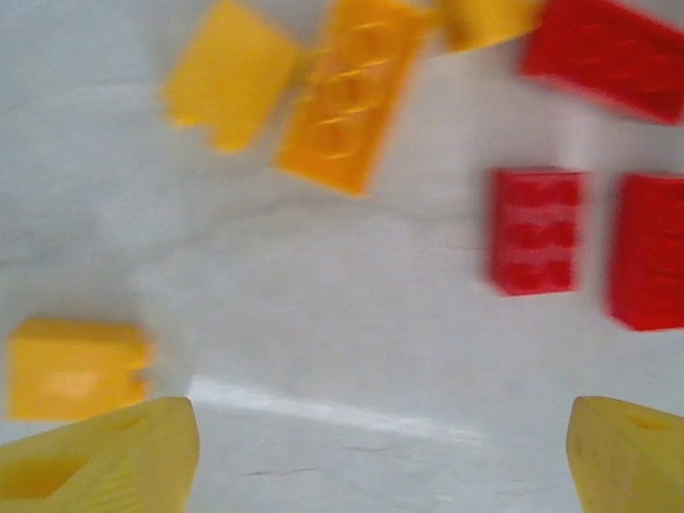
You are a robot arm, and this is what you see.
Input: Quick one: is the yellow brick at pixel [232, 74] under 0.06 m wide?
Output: yes
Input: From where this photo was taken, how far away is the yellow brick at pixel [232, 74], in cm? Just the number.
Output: 16.1
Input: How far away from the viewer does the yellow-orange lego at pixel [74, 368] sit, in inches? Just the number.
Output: 6.9
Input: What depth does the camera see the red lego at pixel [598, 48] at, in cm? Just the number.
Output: 17.7
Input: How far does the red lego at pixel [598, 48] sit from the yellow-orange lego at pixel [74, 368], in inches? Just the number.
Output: 8.3
